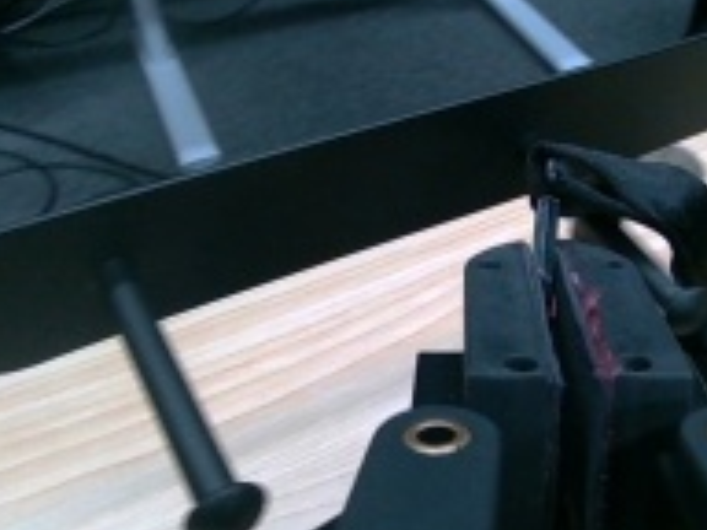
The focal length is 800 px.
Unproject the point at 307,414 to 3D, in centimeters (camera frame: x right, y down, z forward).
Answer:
(-1.7, 5.8, 31.6)

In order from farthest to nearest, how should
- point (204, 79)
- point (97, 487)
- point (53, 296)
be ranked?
1. point (204, 79)
2. point (97, 487)
3. point (53, 296)

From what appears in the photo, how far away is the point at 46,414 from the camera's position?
0.33 metres

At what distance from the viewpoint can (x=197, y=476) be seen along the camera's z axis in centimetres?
7.4

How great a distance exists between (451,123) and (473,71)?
4.964 ft

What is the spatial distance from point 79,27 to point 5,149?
386 mm

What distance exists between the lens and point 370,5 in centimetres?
176.1

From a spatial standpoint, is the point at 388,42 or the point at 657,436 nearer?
the point at 657,436

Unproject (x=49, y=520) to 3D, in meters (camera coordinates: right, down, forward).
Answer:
(-0.104, 0.089, 0.295)

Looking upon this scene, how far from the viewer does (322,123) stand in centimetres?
147.8

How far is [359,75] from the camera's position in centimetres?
158.1

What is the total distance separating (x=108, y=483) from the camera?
0.30 m

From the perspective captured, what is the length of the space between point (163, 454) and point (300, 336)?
0.07 metres

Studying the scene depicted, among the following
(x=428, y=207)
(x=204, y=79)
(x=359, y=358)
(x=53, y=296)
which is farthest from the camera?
(x=204, y=79)

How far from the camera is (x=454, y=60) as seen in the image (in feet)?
5.25

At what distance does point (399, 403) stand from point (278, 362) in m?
0.05

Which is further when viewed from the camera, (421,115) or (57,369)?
(57,369)

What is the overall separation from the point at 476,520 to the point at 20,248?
6.8 centimetres

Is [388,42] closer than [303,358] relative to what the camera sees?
No

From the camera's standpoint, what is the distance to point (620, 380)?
74mm

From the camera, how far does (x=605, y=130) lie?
0.14 meters

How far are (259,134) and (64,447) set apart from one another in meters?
1.20

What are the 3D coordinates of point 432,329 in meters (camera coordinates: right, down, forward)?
(0.035, 0.027, 0.340)
